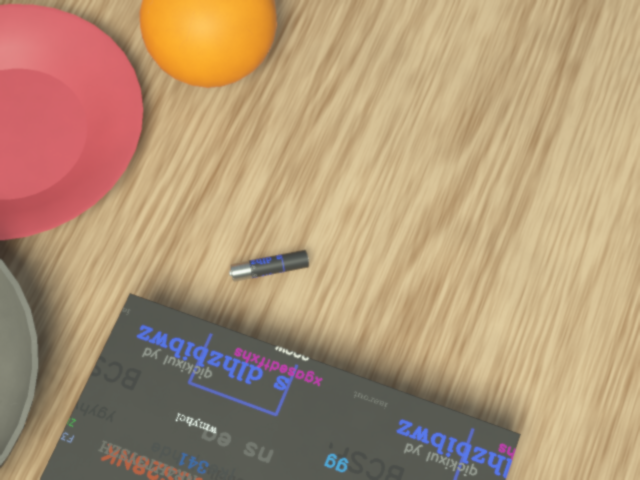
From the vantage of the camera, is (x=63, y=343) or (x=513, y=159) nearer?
(x=63, y=343)

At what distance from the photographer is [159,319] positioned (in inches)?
30.07

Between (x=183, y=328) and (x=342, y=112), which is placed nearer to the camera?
(x=183, y=328)

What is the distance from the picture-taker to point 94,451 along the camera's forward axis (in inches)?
28.81

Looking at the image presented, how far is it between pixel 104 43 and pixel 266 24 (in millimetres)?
103

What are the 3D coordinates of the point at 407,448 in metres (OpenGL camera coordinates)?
(0.044, -0.105, -0.733)

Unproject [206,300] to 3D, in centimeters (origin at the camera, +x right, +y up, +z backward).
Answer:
(-6.4, -3.4, -81.9)

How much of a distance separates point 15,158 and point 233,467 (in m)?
0.246

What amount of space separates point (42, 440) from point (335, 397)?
16.4 centimetres

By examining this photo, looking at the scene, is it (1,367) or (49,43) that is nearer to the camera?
(1,367)

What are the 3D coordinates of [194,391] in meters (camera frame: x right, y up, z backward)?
(-0.065, -0.078, -0.746)

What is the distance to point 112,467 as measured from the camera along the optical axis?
728 mm

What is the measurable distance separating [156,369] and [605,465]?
0.804 ft

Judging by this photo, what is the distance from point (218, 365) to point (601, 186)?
25.8 centimetres

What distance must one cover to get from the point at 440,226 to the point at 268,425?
0.173 metres

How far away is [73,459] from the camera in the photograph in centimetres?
73.0

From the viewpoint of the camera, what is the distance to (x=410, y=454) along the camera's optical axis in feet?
2.400

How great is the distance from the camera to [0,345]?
0.785 meters

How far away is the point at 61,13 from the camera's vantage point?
87.8cm

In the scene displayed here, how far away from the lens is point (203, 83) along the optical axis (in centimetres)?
84.8

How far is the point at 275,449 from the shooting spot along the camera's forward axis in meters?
0.733
